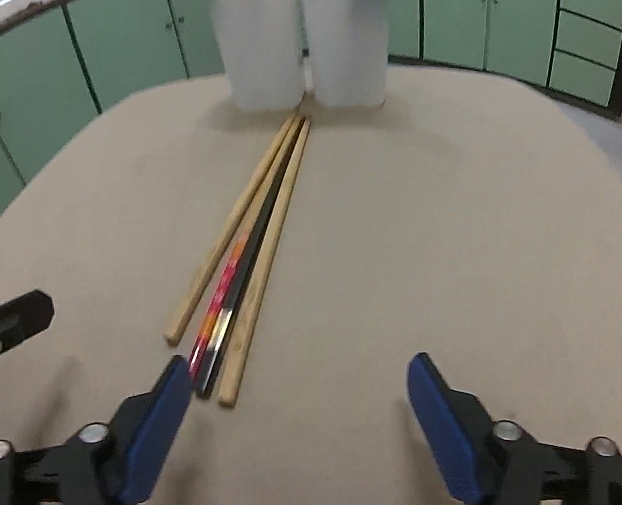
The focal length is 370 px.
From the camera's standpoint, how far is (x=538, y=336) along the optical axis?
13.7cm

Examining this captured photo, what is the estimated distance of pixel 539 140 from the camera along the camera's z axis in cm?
25.3

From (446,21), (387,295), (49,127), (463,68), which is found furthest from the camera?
(463,68)

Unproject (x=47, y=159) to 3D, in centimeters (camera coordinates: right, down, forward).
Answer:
(-100.7, -36.9, 110.7)

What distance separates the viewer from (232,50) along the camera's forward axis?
272 millimetres

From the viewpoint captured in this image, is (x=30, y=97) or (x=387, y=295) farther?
(x=30, y=97)

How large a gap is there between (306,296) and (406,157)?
0.438 ft

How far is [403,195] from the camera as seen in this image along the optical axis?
0.699 feet

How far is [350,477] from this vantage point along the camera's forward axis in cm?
10.9

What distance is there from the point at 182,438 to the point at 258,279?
0.268ft

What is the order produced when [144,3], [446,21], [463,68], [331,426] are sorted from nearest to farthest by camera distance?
[331,426]
[144,3]
[446,21]
[463,68]

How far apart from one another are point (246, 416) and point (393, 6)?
7.054ft

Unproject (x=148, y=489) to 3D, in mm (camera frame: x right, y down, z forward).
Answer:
(-37, 54, 64)

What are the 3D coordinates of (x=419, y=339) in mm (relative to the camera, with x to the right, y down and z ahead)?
(45, 36, 146)

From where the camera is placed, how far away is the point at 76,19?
968 mm

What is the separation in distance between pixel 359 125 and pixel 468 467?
263mm

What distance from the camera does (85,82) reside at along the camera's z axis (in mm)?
1132

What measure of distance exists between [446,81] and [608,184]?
0.211 meters

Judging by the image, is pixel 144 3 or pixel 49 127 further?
pixel 144 3

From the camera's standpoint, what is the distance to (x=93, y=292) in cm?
18.2

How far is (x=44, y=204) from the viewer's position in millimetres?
265

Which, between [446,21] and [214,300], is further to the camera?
[446,21]

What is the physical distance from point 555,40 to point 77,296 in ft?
6.918
